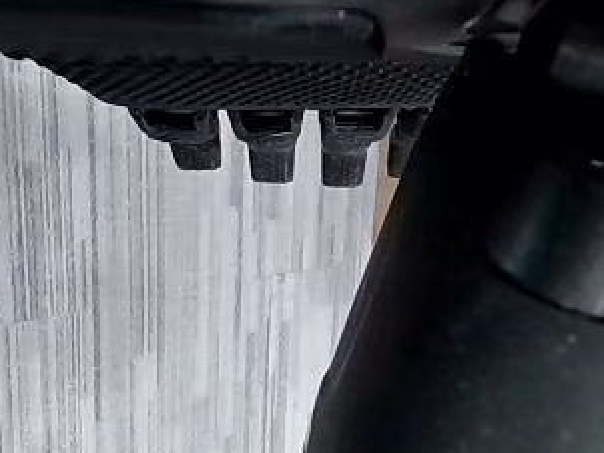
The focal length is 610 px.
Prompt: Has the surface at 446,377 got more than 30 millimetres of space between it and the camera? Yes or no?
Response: yes

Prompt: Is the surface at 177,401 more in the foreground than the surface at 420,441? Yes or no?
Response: no

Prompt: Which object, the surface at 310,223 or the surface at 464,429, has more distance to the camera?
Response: surface at 310,223

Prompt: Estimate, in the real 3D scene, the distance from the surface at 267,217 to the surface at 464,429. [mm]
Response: 975

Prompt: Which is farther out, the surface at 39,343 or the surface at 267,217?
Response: surface at 267,217

